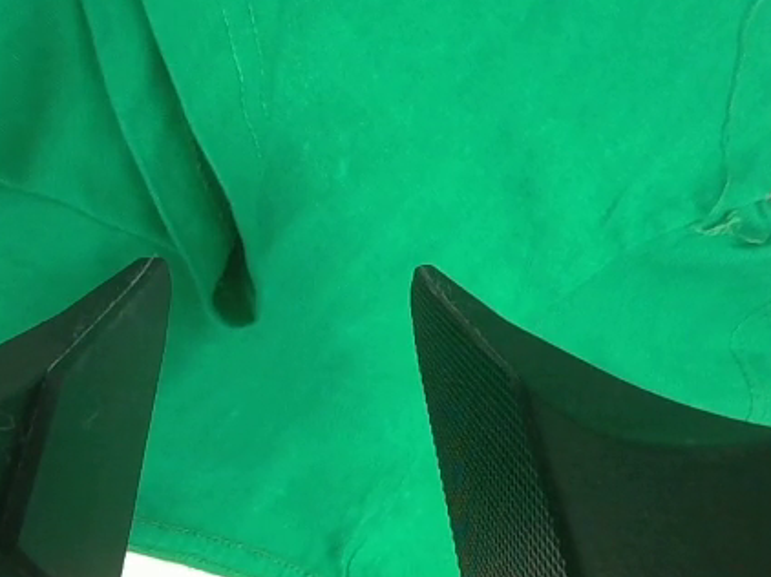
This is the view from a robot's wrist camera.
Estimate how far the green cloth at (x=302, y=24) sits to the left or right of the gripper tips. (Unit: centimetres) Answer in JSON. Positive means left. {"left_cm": -0.4}
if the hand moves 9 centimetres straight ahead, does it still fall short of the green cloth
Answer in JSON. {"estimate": false}
